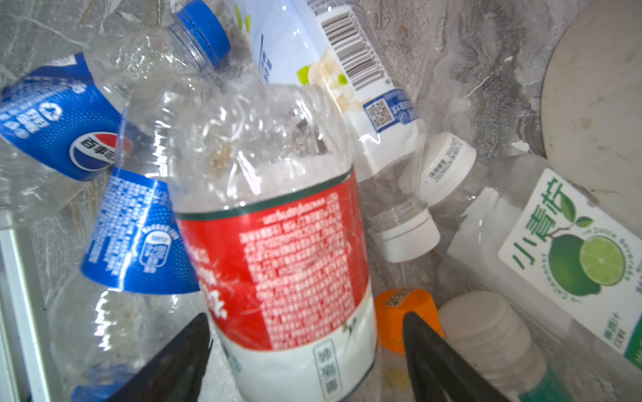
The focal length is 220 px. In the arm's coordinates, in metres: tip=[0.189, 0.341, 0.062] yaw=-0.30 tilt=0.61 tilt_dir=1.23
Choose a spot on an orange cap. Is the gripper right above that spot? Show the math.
Orange cap: at (395, 306)
Where the gripper would land: (302, 325)
Offset right in the picture ≈ 0.044 m
Offset up in the picture ≈ 0.004 m
Picture right, in the arm's axes = (cos(yaw), sin(yaw)) = (cos(-0.30), sin(-0.30)) = (0.955, -0.296)
Picture up, in the arm's axes = (-sin(yaw), cos(yaw)) = (0.296, 0.955)
Move = offset right * picture right + offset up * picture up = 0.044 * (0.955, -0.296) + 0.004 * (0.296, 0.955) = (0.043, -0.009) m
Target = tip + move = (0.189, 0.341) + (0.043, -0.009) = (0.232, 0.332) m
Distance to move = sqrt(0.043^2 + (-0.009)^2) = 0.044 m
Lined up (within 0.02 m)? 0.044 >= 0.02, so no
